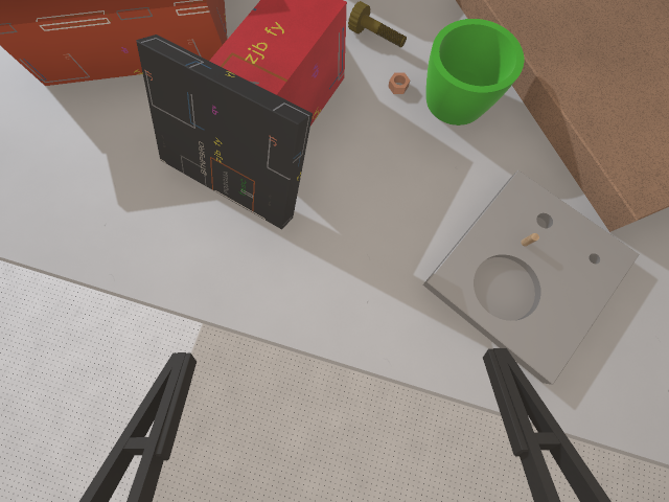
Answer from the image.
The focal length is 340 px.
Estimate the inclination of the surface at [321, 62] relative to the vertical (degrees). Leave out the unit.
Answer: 0
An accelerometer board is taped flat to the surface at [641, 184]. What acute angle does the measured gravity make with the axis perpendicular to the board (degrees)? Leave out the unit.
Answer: 0
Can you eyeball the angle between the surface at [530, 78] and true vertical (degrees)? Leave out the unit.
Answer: 1
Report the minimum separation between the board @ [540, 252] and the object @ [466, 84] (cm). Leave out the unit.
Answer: 4.4
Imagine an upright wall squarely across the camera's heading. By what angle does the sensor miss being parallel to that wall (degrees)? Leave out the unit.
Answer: 74
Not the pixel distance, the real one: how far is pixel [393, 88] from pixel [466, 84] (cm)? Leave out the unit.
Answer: 5.7
